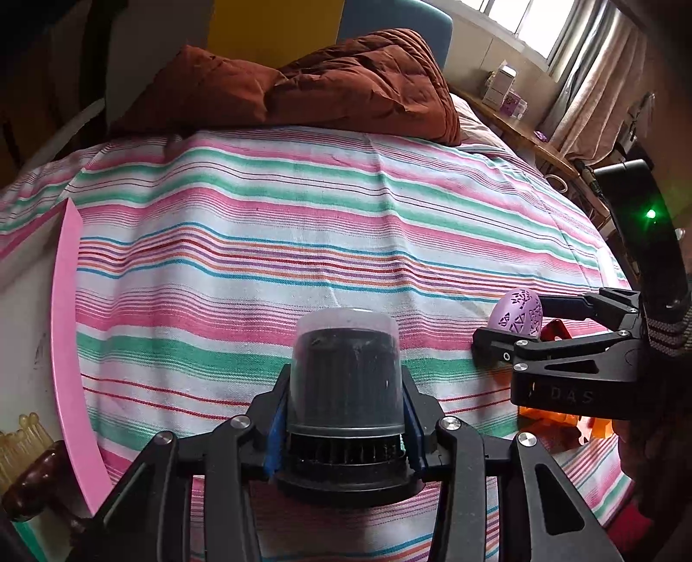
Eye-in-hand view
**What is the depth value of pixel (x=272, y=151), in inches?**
approximately 8.6 in

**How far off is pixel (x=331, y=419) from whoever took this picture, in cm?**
approximately 8.0 cm

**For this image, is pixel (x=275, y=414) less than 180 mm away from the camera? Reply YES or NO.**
YES

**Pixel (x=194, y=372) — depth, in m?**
approximately 0.109 m

